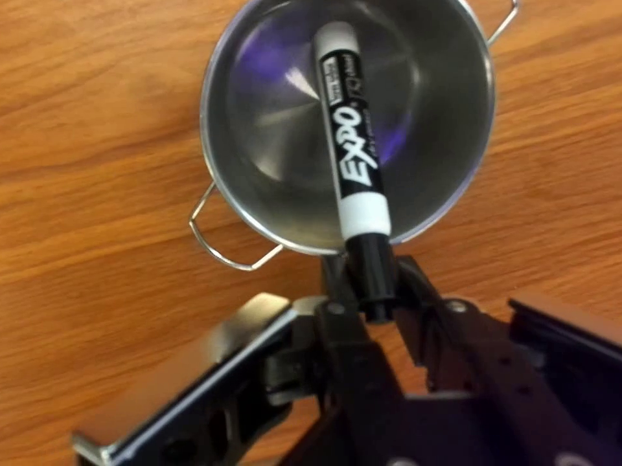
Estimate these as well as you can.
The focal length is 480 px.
Input: From where the camera is, is the tilted marker at pixel (354,145) the more distant one compared to the table at pixel (40,272)?
Output: no
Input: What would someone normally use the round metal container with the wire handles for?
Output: It looks like a pot, which is normally used for cooking or holding food.
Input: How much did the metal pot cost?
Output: I can't tell from the photo.
Input: need distance the tilted marker at pixel (354,145) to the table at pixel (40,272)
No need to be exact. Answer in a sentence.
Output: The actual distance between the tilted marker at pixel (354,145) and the table at pixel (40,272) is close to 17 cm.
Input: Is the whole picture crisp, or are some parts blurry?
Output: Some parts are blurry, especially the gripper close to the camera.
Input: Depth to the pot at pixel (454,123), please. No need to be exact. Answer in a sentence.
Output: Seen from the camera, the pot at pixel (454,123) lies at a depth of 18 cm.
